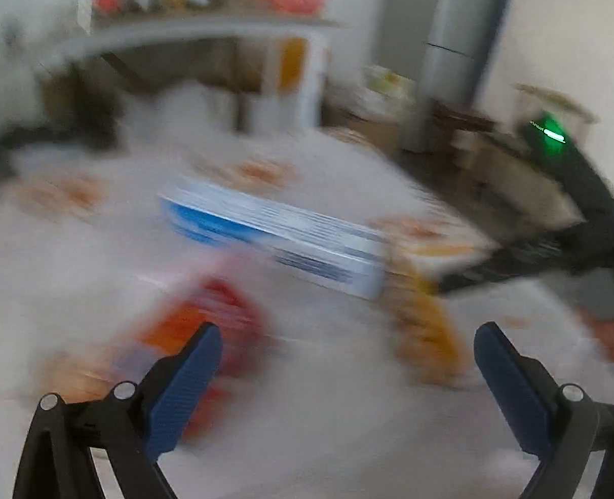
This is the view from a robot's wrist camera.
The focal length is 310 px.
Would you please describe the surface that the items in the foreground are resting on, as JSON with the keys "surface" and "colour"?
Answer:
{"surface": "tabletop", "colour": "whitish grey"}
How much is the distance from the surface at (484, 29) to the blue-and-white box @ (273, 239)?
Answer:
83.5 inches
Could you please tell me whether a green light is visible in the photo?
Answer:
Yes, at the upper right.
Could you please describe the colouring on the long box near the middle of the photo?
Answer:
The long box is mostly white with blue areas and markings.
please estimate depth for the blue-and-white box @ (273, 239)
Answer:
10.6 inches
